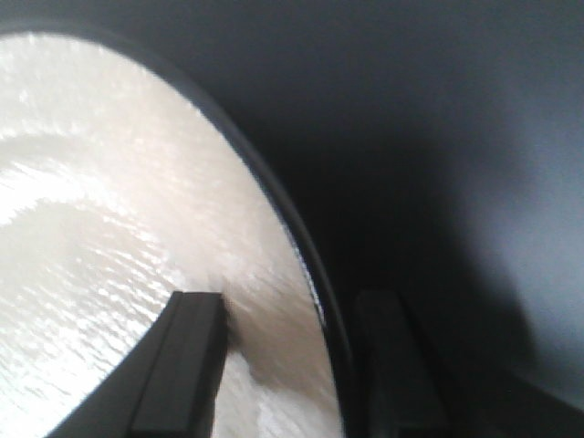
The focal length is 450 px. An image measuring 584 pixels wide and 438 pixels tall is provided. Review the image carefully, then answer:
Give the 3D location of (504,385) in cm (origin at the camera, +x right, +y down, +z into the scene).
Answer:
(3.3, 2.8, 7.2)

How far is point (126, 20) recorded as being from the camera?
6.14 inches

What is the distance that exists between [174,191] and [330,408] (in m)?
0.064

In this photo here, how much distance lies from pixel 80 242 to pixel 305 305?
8.6 centimetres

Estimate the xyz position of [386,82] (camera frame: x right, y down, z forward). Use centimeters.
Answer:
(2.6, -3.4, 12.5)

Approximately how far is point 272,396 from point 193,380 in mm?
36

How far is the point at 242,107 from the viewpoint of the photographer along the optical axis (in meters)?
0.142

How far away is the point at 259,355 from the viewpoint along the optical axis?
10.4cm

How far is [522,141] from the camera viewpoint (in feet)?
0.366

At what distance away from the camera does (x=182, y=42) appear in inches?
5.87

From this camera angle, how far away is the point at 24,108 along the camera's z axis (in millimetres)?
149

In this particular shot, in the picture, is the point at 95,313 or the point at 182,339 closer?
the point at 182,339

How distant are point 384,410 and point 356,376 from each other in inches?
0.82

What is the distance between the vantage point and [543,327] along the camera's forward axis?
0.111m

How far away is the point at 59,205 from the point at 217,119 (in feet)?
0.226

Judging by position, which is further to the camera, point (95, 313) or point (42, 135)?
point (95, 313)

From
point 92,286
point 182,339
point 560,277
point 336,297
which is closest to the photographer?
point 182,339

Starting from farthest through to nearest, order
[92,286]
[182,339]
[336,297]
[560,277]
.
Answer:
1. [92,286]
2. [336,297]
3. [560,277]
4. [182,339]

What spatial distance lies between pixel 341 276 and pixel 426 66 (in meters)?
0.063

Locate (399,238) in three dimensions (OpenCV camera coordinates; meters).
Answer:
(0.030, 0.009, 0.125)

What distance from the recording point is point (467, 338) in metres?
0.118

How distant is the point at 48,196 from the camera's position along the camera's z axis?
143mm

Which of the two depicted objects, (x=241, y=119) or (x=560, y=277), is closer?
(x=560, y=277)
